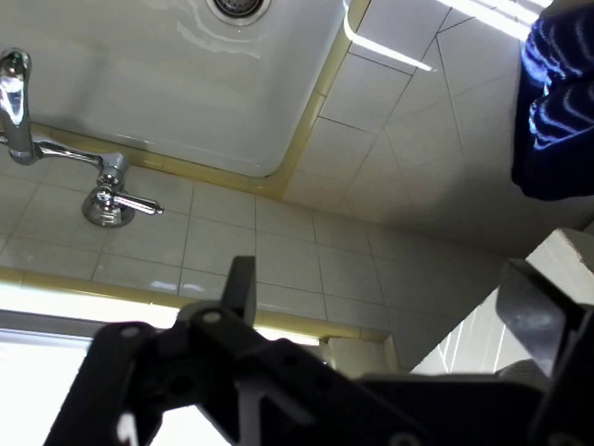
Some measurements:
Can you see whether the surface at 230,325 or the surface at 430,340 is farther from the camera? surface at 430,340
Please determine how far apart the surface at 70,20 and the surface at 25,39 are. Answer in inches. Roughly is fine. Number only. 3
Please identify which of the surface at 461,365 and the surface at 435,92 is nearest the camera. surface at 461,365
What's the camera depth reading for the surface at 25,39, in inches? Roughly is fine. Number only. 29
